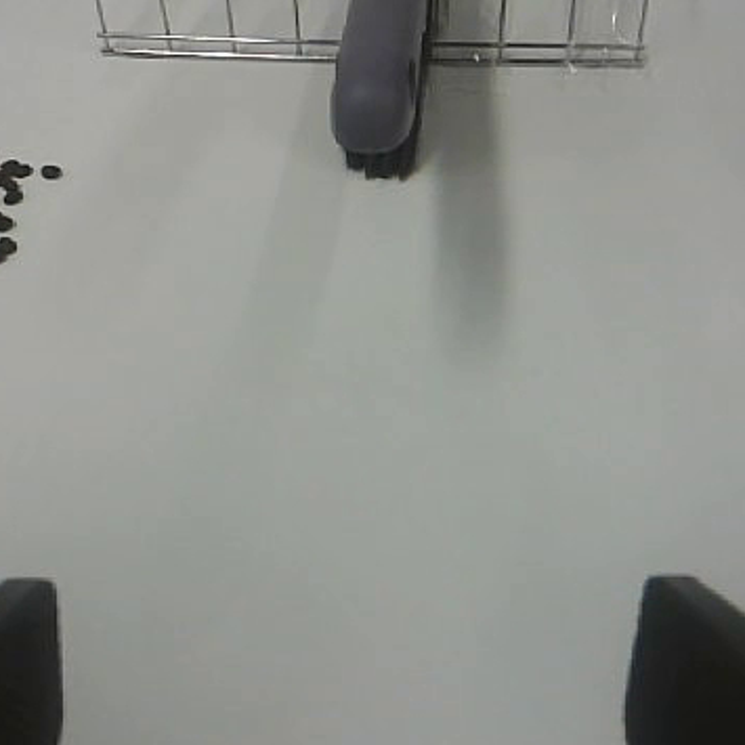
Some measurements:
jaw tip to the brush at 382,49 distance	27.4 cm
